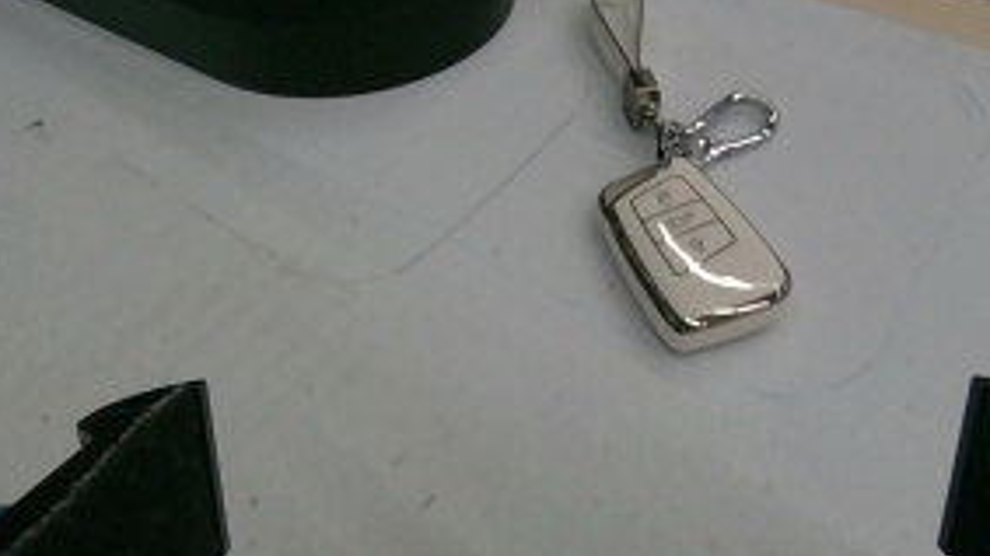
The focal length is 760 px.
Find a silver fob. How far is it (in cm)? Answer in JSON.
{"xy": [704, 267], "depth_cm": 21.5}
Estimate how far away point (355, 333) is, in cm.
22.3
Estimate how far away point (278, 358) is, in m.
0.218
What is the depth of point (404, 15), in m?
0.271
